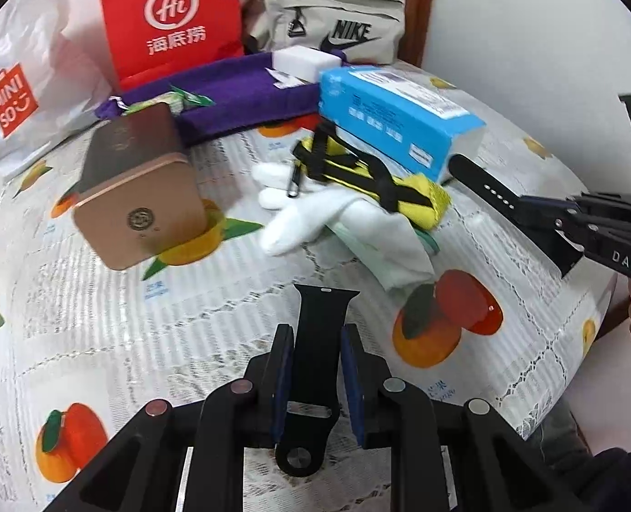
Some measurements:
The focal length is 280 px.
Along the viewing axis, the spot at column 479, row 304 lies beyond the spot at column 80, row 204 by 4.5 centimetres.
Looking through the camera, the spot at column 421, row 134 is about 20.2 centimetres away.
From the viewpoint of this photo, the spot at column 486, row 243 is 19.3 centimetres away.
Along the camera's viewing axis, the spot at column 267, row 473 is 9.8 centimetres out.
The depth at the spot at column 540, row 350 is 13.7 centimetres.
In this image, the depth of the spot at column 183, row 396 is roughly 11.7 centimetres.
